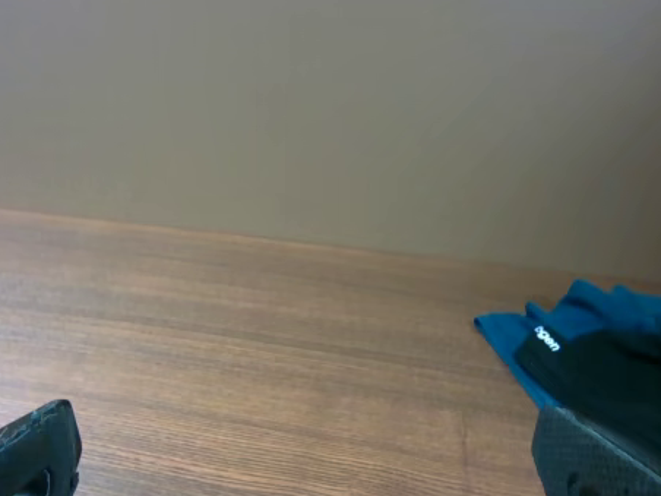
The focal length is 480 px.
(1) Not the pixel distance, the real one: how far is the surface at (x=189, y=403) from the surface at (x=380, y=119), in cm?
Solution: approx. 37.1 cm
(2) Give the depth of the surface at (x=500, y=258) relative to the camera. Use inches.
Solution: approx. 24.0 in
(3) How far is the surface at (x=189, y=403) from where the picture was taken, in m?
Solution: approx. 0.355 m
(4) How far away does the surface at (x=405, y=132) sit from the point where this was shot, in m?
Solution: approx. 0.556 m
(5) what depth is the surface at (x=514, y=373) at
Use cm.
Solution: approx. 41.8 cm
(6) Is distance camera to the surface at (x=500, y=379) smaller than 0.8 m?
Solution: yep
